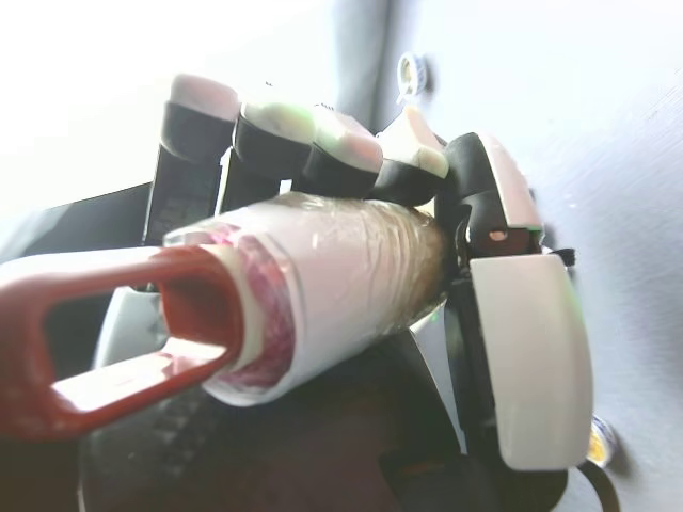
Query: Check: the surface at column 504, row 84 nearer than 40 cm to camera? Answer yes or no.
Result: yes
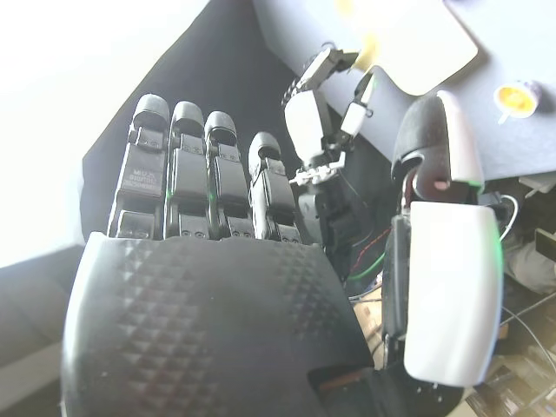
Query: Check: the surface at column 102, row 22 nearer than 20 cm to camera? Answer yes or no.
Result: no
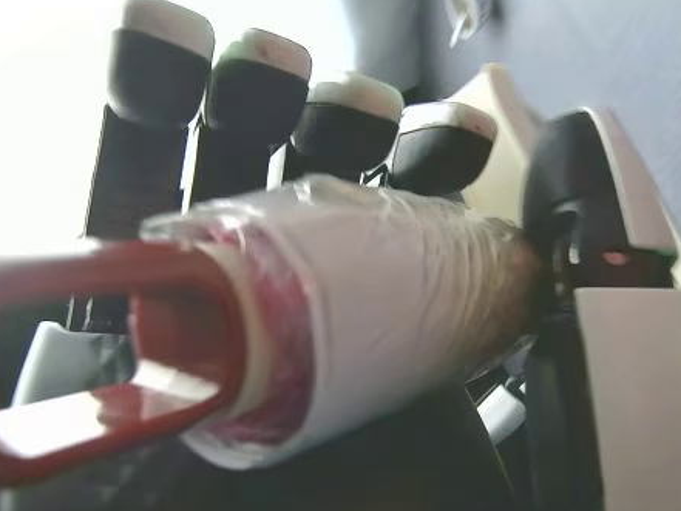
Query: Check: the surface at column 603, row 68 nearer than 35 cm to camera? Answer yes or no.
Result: yes
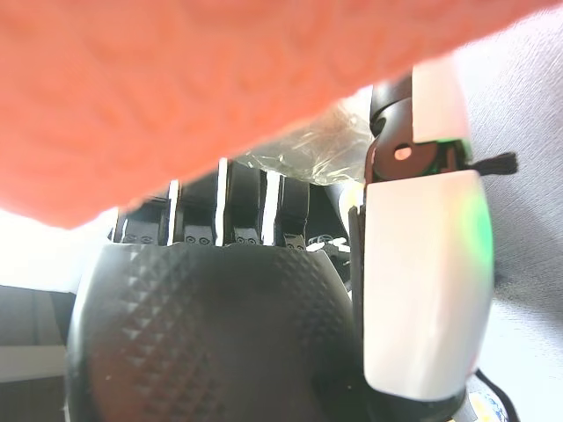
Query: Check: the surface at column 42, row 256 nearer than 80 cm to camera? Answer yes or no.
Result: yes
